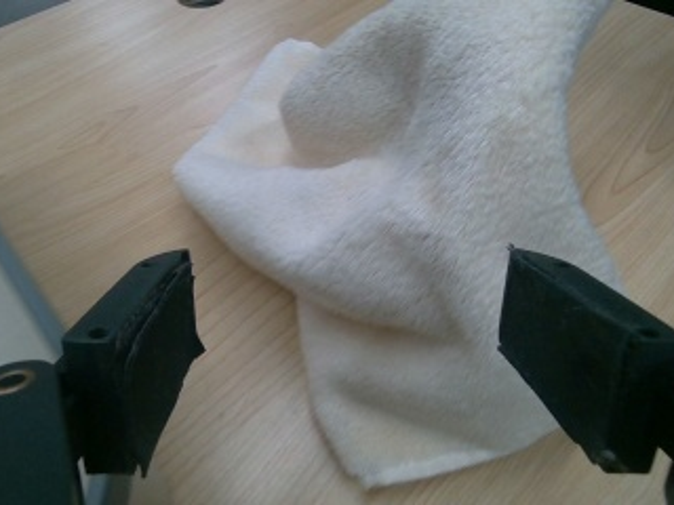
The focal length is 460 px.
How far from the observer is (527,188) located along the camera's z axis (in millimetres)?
159

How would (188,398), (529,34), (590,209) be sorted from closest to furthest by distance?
(529,34)
(188,398)
(590,209)

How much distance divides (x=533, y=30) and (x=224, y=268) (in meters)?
0.171

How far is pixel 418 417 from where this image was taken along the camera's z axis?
7.38 inches

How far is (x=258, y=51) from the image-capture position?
361 millimetres

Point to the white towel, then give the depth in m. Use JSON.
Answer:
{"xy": [424, 211], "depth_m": 0.165}

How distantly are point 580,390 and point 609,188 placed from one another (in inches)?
9.63

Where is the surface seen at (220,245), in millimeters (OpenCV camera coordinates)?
(-65, -4, 248)

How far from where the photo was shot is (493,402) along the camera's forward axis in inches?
6.94

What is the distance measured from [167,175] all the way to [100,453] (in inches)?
9.27

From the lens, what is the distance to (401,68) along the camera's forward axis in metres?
0.189

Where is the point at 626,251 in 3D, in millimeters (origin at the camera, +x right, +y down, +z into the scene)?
(154, -1, 256)

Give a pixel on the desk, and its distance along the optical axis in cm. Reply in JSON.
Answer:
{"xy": [87, 137], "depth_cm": 29.7}

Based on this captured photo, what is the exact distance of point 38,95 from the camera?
32.2cm

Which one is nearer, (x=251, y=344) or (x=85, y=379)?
(x=85, y=379)

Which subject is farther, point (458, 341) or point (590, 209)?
point (590, 209)

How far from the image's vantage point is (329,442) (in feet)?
0.629

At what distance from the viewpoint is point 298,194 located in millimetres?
206
